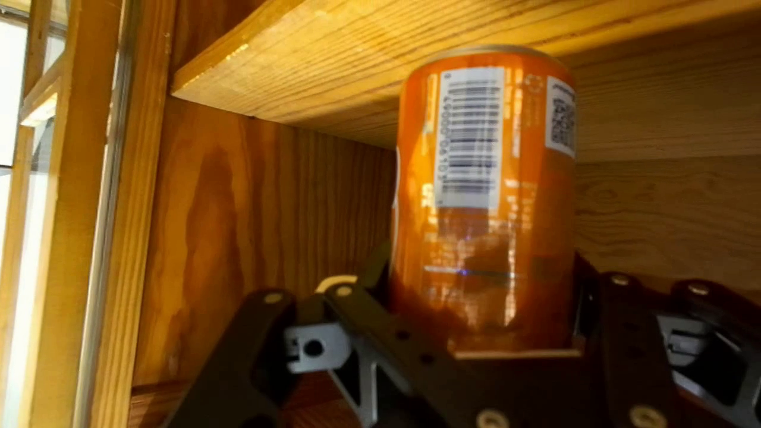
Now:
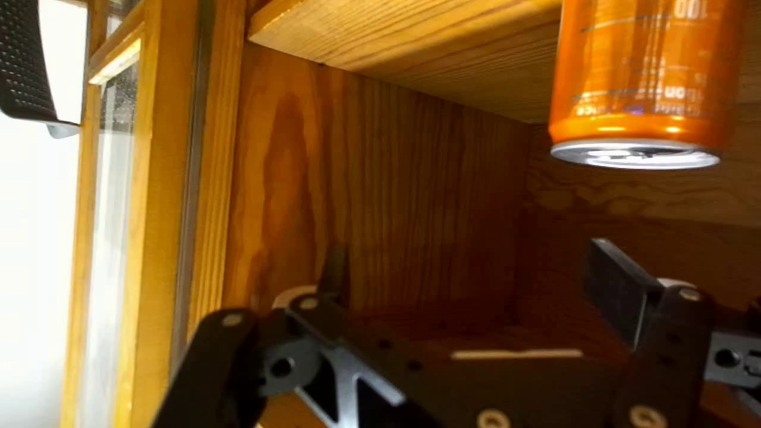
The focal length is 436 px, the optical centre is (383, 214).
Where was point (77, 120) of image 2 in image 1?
[9, 162]
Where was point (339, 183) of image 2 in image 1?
[272, 235]
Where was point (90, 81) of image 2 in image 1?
[22, 123]
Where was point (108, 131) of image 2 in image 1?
[40, 171]
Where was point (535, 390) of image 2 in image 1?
on the gripper
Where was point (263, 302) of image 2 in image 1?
[183, 365]
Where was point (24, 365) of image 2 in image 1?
out of view
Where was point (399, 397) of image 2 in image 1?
on the gripper
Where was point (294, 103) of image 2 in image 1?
[222, 156]
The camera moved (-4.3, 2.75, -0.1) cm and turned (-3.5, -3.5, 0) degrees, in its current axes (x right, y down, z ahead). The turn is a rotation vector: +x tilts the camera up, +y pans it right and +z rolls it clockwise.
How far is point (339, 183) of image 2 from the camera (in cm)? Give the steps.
Same point in image 1: (272, 235)
Lens distortion: small
With the camera's turn undone = (272, 235) rotated by (3.5, 3.5, 0) degrees = (300, 208)
Shift in x = 300 - 339 = -39 px
Pixels from centre = 300 - 383 = -83 px
Depth = (focal length * move right - pixels from centre * move ahead) / shift = (436 * (-4.3) - (-83) * (-0.1)) / (-39) = (-1874.8 - 8.3) / (-39) = -1883.1 / (-39) = 48.3 cm
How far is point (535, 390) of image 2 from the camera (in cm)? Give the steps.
Same point in image 1: it moves with the camera, so can't triangulate
Depth ~ 8.8 cm
